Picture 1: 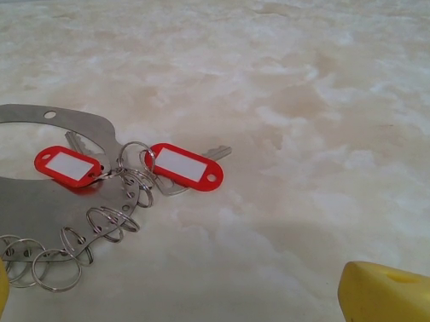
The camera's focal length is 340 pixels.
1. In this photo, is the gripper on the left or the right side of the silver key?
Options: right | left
right
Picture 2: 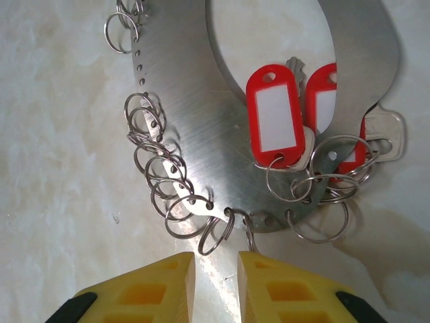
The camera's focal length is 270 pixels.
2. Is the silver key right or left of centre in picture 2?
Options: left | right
right
